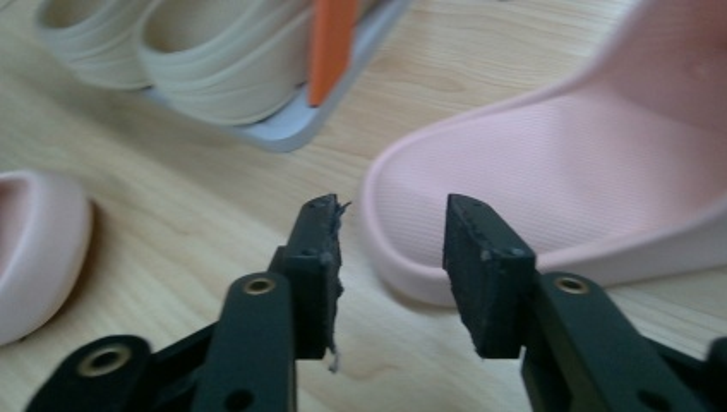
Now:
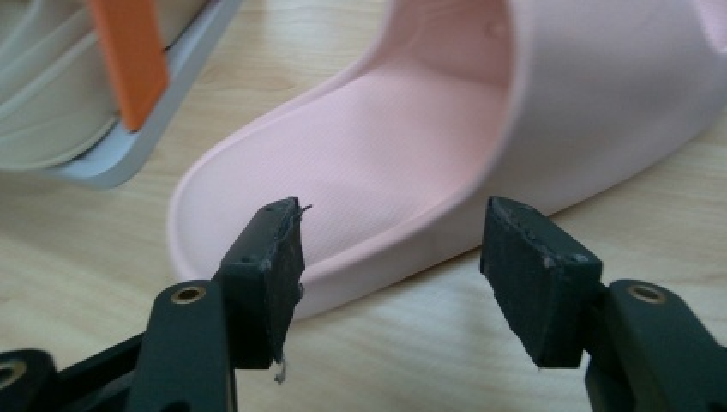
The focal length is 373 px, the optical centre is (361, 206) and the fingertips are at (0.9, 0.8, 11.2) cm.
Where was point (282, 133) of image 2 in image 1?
[479, 135]
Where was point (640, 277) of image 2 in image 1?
out of view
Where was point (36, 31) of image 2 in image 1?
[267, 8]
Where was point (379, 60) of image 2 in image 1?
[581, 85]
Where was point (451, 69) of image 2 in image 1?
[649, 103]
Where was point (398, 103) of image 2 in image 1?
[598, 128]
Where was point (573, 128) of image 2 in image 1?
out of view
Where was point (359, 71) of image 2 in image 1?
[559, 91]
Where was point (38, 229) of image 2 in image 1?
[216, 177]
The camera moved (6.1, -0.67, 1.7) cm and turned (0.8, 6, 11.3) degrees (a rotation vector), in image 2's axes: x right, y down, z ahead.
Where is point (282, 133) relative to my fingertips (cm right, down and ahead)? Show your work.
Same point in image 1: (479, 135)
Lens distortion: small
With the camera's turn undone = (479, 135) rotated by (-0.8, -6, -11.3) degrees = (422, 125)
Shift in x = 422 - 282 = 140 px
Pixels from centre = 422 - 361 = 61 px
Depth = (focal length · move right - pixels from centre · move ahead) / shift = (373 · 6.1 - 61 · 1.7) / 140 = (2275.3 - 103.7) / 140 = 2171.6 / 140 = 15.5 cm
Right of the camera = (x - centre x) · depth / focal length = (282 - 361) · 15.5 / 373 = -3.3 cm
Down from the camera = (y - centre y) · depth / focal length = (133 - 206) · 15.5 / 373 = -3.0 cm
From the fingertips = (right, down, depth) - fingertips = (-3.3, -3.0, 15.5) - (0.9, 0.8, 11.2) = (-4.2, -3.8, 4.3) cm
Would closing now pinch that exact spot? no
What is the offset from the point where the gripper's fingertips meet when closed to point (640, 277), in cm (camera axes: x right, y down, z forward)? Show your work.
Same point in image 1: out of view, so can't triangulate
Depth by eye ≈ 13.3 cm
Right of the camera = (x - centre x) · depth / focal length = (640 - 361) · 13.3 / 373 = 9.9 cm
Down from the camera = (y - centre y) · depth / focal length = (277 - 206) · 13.3 / 373 = 2.5 cm
From the fingertips = (right, down, depth) - fingertips = (9.9, 2.5, 13.3) - (0.9, 0.8, 11.2) = (9.0, 1.7, 2.1) cm
Would closing now pinch that exact spot? no
